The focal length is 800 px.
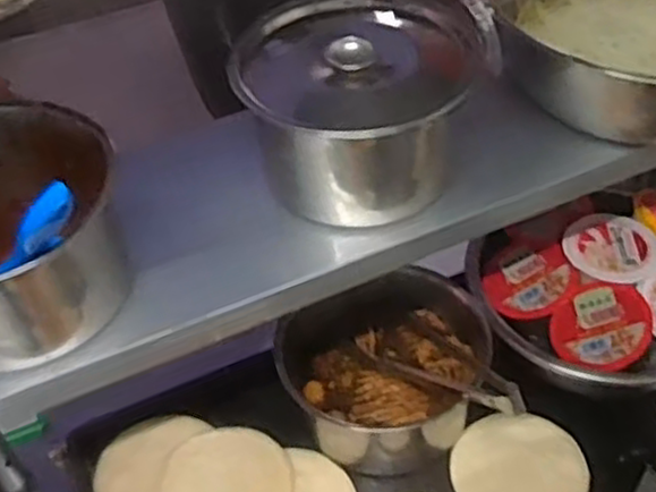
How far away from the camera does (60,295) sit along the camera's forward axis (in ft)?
1.578

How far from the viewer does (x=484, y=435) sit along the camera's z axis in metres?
0.748

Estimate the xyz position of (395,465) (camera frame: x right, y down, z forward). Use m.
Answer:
(0.064, 0.206, 0.739)

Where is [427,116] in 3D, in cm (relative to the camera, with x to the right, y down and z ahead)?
(6.3, -8.1, 51.1)

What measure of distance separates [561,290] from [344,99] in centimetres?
35.3

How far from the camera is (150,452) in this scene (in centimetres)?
77.4

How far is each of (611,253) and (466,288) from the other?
14.3 cm

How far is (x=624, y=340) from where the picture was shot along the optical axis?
0.714 meters

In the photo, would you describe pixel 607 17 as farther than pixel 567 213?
No

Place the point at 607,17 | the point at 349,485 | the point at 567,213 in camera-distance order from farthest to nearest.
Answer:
the point at 567,213
the point at 349,485
the point at 607,17

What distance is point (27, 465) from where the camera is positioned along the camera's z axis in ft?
2.601

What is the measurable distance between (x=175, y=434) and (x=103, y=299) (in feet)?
1.103

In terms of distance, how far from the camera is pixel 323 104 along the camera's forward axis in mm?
509

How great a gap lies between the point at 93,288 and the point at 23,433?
0.358 meters

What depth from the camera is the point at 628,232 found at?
0.778 m

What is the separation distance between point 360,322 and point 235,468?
0.656 ft

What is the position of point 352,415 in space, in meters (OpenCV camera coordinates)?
(0.024, 0.158, 0.737)

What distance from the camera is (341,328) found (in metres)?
0.821

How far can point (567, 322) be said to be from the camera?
74.4 cm

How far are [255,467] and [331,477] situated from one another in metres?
0.071

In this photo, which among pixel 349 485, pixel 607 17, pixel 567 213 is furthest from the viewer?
pixel 567 213

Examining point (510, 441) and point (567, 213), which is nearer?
point (510, 441)
